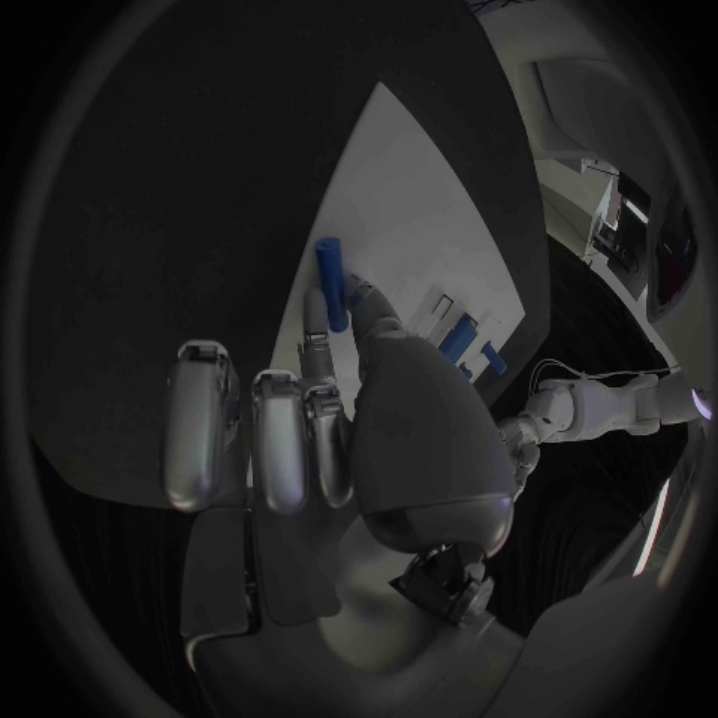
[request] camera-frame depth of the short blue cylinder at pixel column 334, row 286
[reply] 123 mm
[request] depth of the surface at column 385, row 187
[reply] 105 mm
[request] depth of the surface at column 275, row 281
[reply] 119 mm
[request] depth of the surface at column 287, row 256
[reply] 113 mm
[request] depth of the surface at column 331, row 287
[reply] 123 mm
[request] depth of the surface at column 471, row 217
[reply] 139 mm
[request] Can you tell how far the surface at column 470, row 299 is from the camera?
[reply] 200 mm
